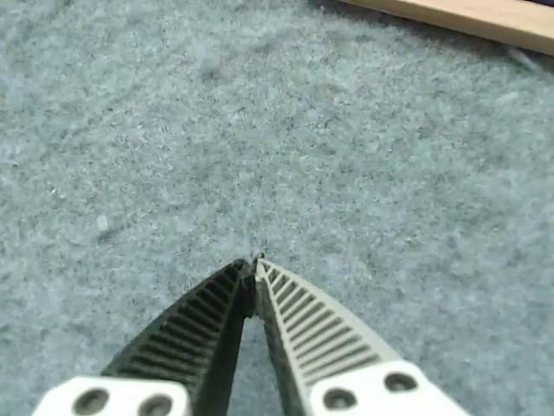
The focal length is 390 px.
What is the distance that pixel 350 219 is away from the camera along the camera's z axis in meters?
0.13

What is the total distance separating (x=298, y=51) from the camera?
0.459 ft

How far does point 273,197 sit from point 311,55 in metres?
0.05

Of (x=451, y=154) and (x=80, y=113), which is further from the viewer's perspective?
(x=80, y=113)

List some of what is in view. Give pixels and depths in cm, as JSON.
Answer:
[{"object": "tray", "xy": [467, 16], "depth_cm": 12.3}]

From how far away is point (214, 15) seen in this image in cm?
14.6

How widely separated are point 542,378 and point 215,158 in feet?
0.42

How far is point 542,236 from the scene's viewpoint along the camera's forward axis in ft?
0.40

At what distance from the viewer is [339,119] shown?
0.446 feet

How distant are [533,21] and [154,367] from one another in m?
0.14

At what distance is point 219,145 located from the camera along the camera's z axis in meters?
0.14

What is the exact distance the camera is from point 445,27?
130mm

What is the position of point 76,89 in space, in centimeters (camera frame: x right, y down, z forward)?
(-7.8, -4.6, 15.3)

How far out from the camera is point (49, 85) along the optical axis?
0.15 meters

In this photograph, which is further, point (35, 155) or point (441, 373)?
point (35, 155)

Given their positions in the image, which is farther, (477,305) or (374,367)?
(477,305)

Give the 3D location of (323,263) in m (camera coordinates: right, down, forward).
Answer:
(0.016, 0.019, 0.133)

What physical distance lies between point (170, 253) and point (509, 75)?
13.0cm
